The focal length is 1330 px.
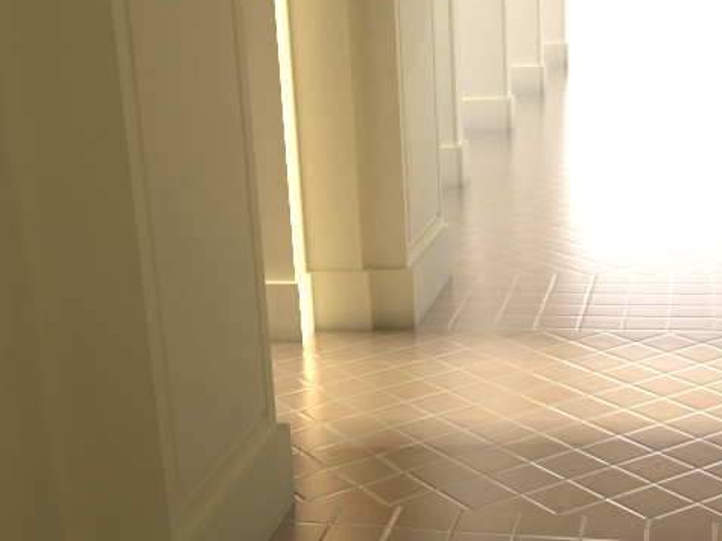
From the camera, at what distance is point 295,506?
661 cm

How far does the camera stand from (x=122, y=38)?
480 cm

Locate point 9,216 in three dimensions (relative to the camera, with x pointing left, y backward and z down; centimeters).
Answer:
(130, -490, -20)

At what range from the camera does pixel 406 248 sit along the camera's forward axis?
31.0 feet

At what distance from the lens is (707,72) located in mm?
23046

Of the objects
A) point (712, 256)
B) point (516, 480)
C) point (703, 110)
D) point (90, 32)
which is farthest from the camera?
point (703, 110)

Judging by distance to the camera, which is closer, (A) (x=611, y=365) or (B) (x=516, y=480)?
(B) (x=516, y=480)

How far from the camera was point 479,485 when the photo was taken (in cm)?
674

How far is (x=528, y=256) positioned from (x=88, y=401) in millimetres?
6701

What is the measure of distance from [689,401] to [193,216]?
359cm

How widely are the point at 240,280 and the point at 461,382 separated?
2638 millimetres

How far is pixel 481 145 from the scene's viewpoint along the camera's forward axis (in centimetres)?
1711

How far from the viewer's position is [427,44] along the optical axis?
10.1 m

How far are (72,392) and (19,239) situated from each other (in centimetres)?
64

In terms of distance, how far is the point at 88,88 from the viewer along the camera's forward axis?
4.82m

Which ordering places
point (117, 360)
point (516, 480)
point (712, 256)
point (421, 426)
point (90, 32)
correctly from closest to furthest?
point (90, 32), point (117, 360), point (516, 480), point (421, 426), point (712, 256)

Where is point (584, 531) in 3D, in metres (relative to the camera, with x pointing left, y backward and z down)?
(-1.04, -6.17, 1.22)

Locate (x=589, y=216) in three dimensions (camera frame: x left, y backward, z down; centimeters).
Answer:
(-215, -1269, -50)

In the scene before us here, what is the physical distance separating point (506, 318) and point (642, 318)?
0.95 metres

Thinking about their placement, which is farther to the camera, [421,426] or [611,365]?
[611,365]

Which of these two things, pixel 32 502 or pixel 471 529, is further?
pixel 471 529

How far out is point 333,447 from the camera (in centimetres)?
736

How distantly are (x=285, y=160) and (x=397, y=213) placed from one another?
0.90 m
